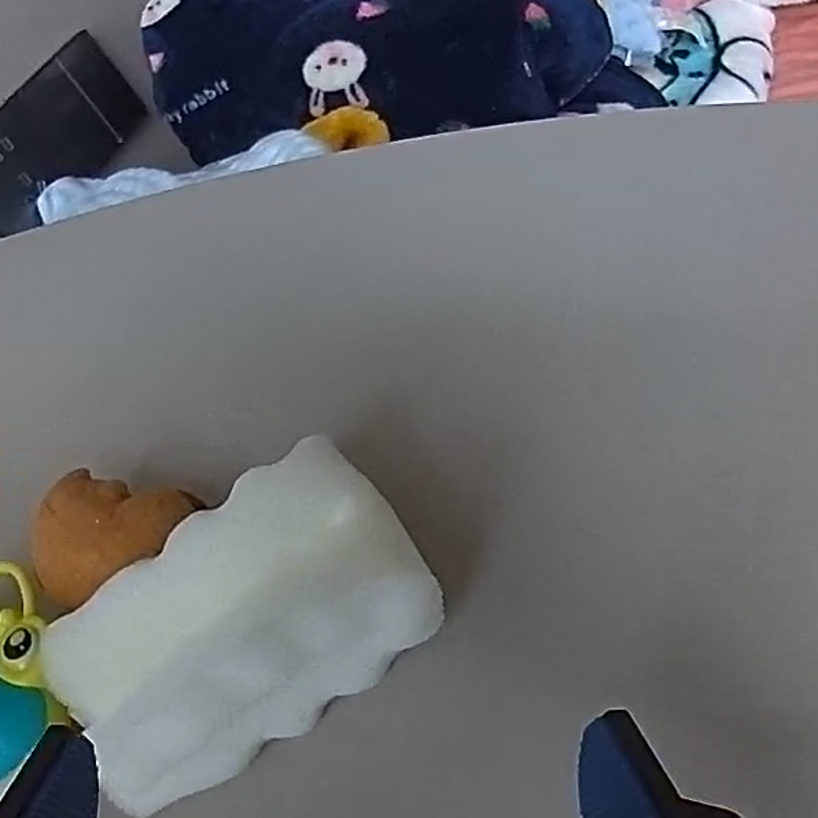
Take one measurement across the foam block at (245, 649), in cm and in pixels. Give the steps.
True size ≈ 4.8 cm
Edge pixels: (169, 537), (303, 733)
Size in pixels = sqrt((303 - 169)^2 + (733 - 537)^2) = 237 px
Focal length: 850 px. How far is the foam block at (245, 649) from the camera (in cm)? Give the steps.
Depth = focal length * true size / size in pixels = 850 * 4.8 / 237 = 17.2 cm
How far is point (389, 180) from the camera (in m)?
0.278
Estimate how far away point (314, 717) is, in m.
0.170
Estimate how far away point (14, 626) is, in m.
0.192
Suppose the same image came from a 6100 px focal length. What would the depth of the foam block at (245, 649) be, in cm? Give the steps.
Depth = focal length * true size / size in pixels = 6100 * 4.8 / 237 = 123.5 cm
